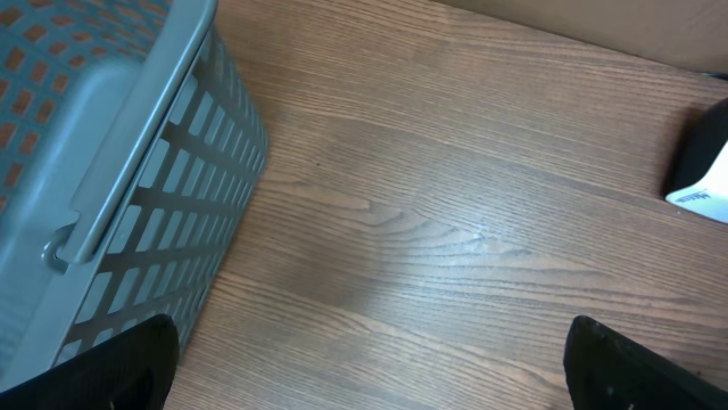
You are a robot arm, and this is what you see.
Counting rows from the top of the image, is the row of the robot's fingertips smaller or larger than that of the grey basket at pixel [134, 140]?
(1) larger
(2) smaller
1
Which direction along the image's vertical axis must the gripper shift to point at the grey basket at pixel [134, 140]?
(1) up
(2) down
1
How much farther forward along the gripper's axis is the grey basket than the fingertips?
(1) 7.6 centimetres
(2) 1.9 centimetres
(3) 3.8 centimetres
1
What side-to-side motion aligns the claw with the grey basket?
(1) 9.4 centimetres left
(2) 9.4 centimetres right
1
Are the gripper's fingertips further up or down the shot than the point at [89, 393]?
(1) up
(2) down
1
